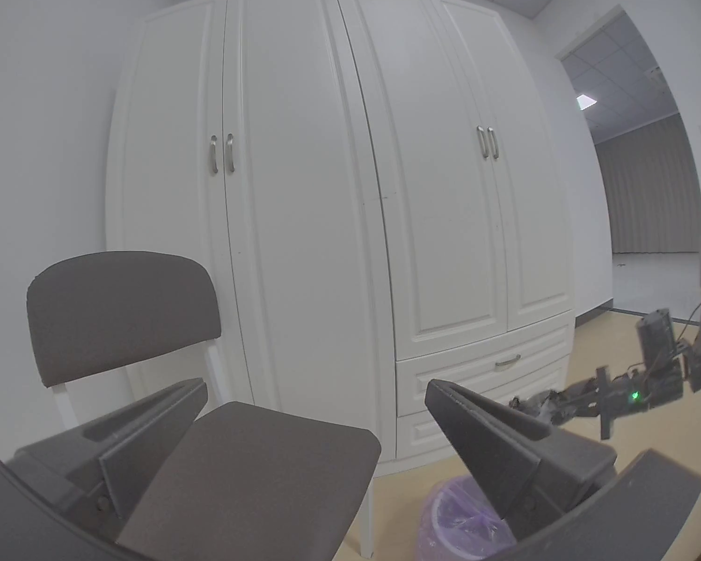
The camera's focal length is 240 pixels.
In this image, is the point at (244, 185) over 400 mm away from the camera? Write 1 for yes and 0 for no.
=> 1
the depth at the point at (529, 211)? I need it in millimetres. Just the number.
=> 715
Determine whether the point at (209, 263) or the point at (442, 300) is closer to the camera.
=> point at (209, 263)
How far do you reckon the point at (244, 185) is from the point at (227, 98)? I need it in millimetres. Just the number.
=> 277
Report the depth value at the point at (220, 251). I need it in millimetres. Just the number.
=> 551
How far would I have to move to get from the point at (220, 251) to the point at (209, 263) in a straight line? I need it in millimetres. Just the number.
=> 43
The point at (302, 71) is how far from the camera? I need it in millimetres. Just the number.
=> 542
